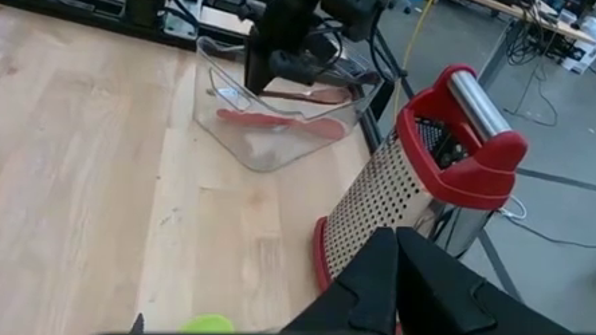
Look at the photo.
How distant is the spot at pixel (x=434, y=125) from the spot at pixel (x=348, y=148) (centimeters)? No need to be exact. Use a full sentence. Taking depth into account, the spot at pixel (x=348, y=148) and the spot at pixel (x=434, y=125) are 28 centimeters apart.
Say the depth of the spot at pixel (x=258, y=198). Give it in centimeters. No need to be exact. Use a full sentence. Relative to the camera, the spot at pixel (x=258, y=198) sits at a depth of 54 centimeters.
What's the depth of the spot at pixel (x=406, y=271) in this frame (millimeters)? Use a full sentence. The spot at pixel (x=406, y=271) lies at roughly 83 millimeters from the camera.
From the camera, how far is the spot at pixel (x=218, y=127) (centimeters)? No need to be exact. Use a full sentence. The distance from the camera to the spot at pixel (x=218, y=127) is 61 centimeters.
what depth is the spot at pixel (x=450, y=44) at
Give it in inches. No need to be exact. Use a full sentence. From where the picture was taken, the spot at pixel (x=450, y=44) is about 159 inches away.
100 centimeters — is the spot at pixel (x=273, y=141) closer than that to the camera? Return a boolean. True
